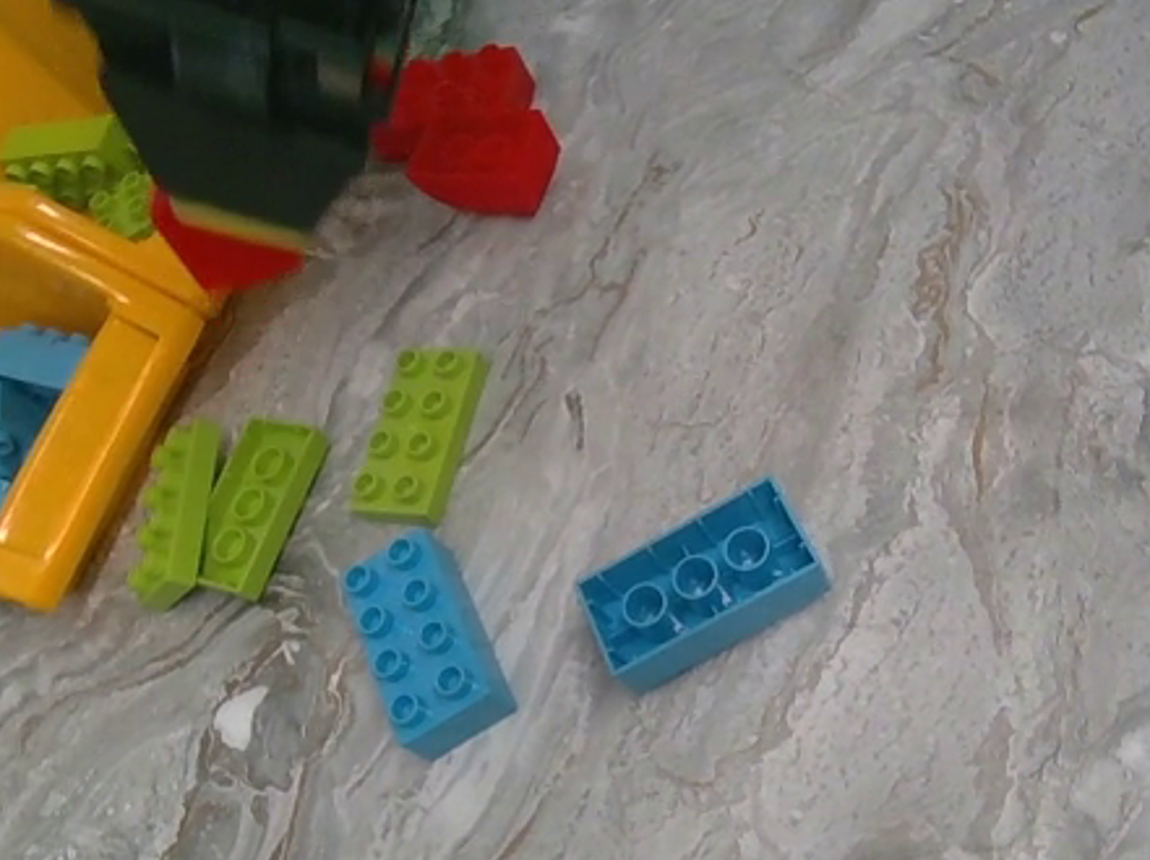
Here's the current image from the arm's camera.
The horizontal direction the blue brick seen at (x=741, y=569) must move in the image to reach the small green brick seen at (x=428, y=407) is left.
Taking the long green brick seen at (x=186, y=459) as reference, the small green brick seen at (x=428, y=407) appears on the right side in the photo.
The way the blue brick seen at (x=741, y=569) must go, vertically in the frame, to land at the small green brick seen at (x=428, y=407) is up.
